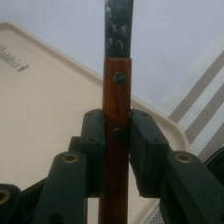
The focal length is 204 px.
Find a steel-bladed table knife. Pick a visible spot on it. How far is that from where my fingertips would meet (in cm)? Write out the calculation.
Where the fingertips would meet: pixel (113, 123), depth ≈ 11.2 cm
Steel-bladed table knife: pixel (117, 93), depth ≈ 8.1 cm
Forward = object depth - fingertip depth = 8.1 - 11.2 = -3.1 cm
Right of the fingertips ≈ -0.1 cm
Down from the fingertips ≈ -1.4 cm
Total distance = sqrt(forward^2 + right^2 + down^2) = sqrt((-3.1)^2 + (-0.1)^2 + (-1.4)^2) = 3.4 cm
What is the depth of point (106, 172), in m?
0.088
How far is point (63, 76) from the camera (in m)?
0.275
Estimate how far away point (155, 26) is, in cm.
28.8
